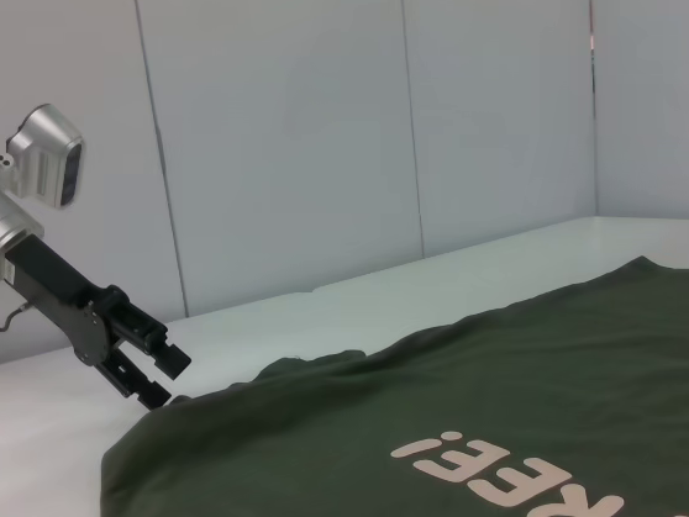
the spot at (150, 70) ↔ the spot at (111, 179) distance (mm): 135
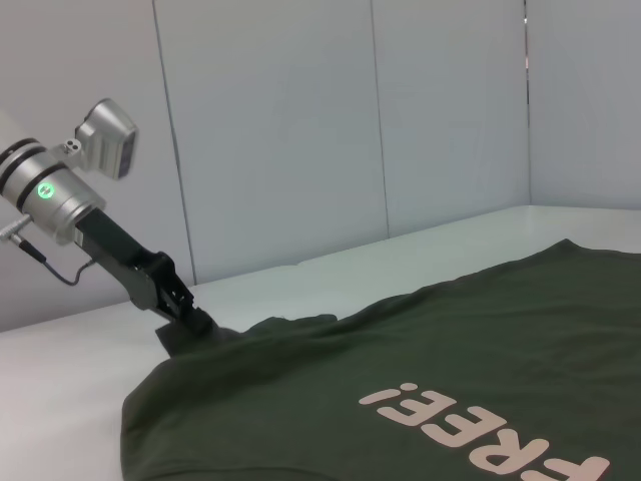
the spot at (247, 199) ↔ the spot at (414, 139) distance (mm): 361
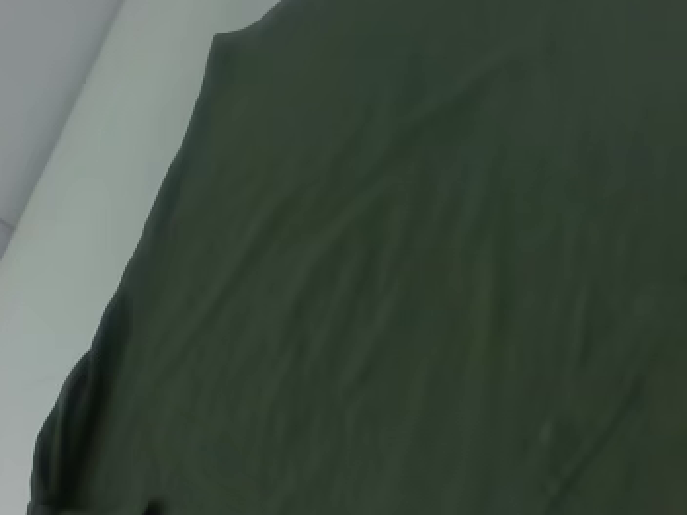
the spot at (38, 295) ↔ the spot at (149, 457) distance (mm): 354
